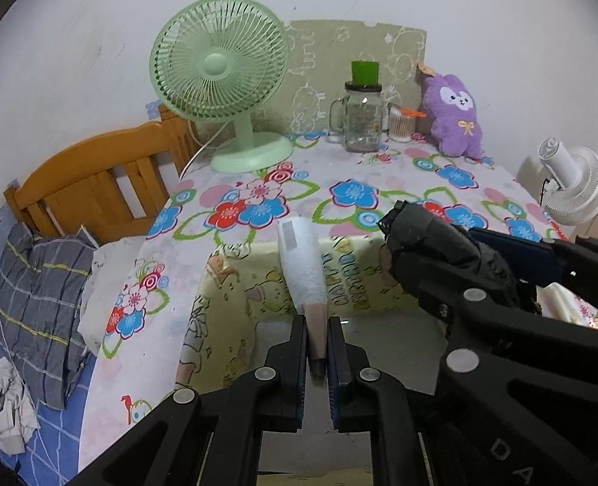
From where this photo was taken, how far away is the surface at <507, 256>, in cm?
About 9.3 cm

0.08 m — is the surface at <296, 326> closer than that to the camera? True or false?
False

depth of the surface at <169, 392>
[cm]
About 18.8 cm

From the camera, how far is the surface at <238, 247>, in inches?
About 6.8 in

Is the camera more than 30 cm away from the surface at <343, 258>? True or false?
False

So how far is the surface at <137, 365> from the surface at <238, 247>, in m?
About 0.176 m

